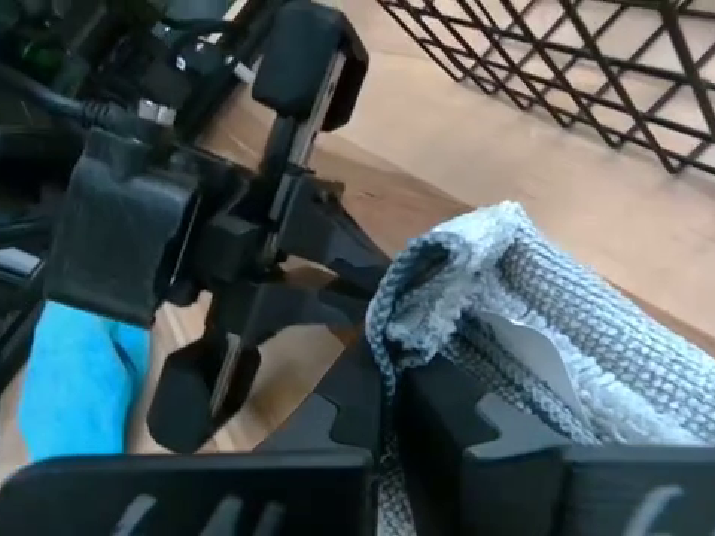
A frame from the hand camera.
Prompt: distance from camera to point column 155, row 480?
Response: Around 3 centimetres

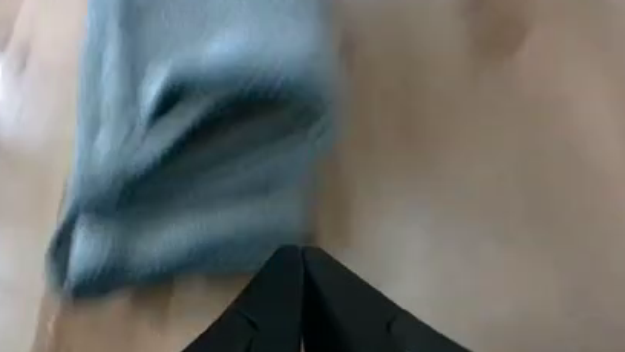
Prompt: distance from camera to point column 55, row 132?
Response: Around 18 centimetres

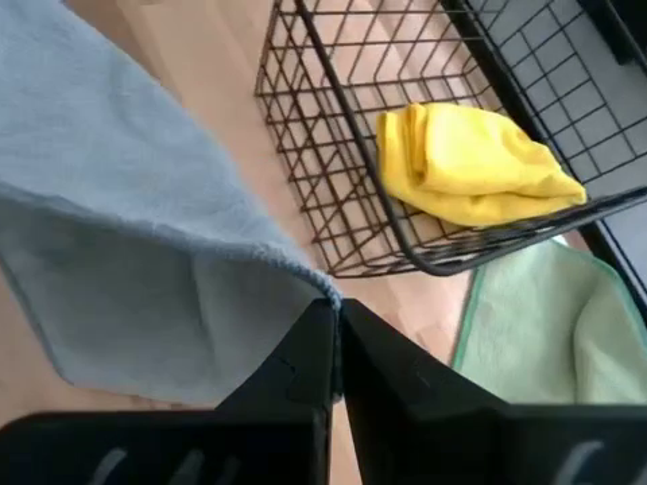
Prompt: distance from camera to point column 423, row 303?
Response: Around 35 centimetres

